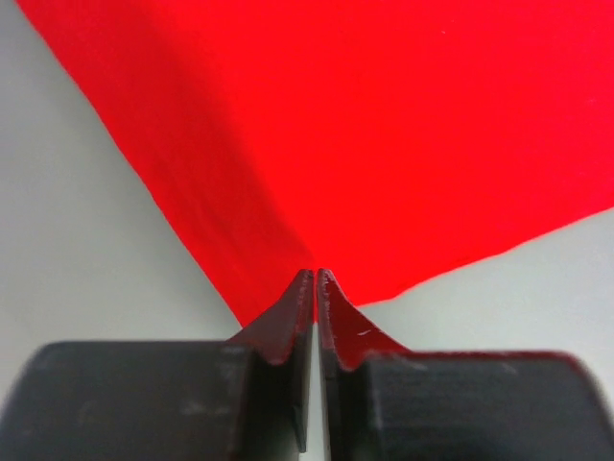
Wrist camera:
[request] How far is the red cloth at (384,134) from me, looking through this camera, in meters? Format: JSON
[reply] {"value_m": 0.140}
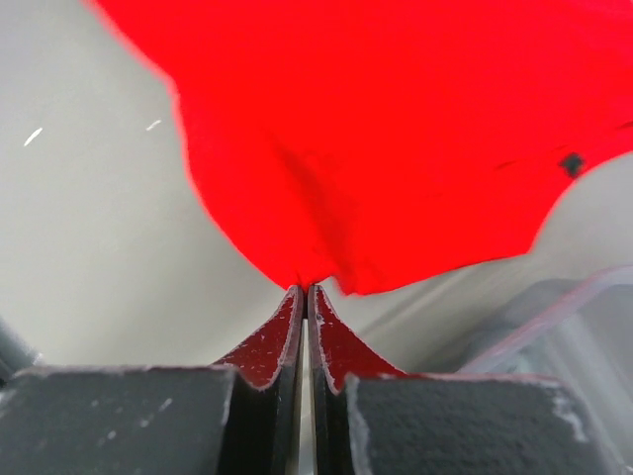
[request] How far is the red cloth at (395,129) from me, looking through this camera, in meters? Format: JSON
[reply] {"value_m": 0.297}
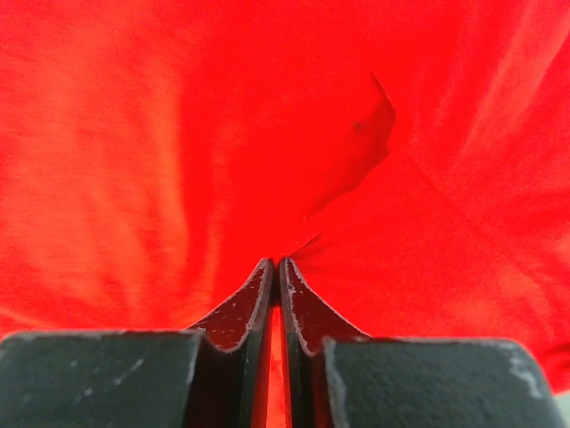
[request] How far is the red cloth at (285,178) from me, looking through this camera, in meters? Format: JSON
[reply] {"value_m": 0.173}
